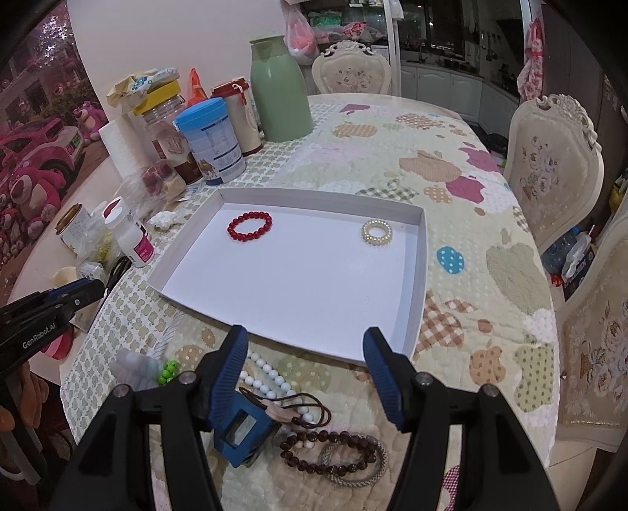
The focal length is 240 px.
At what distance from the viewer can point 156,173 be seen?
40.7 centimetres

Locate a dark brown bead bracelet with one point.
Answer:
[330, 452]

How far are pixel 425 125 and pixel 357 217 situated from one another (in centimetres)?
44.8

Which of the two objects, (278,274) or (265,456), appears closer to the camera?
(265,456)

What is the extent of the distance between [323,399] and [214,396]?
0.525 feet

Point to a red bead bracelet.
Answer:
(250, 225)

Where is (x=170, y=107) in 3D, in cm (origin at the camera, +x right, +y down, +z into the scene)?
(-28.5, -34.9, 37.3)

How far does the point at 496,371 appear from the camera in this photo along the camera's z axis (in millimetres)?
172

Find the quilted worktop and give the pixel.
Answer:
[471,220]

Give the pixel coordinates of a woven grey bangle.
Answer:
[383, 463]

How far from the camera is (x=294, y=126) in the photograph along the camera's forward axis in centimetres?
50.8

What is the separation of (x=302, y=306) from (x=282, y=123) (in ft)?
1.50

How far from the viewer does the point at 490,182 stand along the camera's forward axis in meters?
0.34

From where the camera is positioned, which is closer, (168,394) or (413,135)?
(168,394)

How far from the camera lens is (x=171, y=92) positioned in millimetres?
355

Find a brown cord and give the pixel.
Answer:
[314, 409]

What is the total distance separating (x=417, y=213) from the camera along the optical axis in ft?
0.94

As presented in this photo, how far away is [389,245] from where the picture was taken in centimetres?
29.0

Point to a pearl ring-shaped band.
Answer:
(377, 233)

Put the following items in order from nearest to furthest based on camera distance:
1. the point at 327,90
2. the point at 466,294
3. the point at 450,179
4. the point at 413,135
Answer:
the point at 466,294 → the point at 450,179 → the point at 413,135 → the point at 327,90

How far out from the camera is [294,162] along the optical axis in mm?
454

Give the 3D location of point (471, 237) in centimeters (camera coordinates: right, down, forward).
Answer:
(23.7, -4.4, 27.6)

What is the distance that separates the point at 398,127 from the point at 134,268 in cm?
67.9
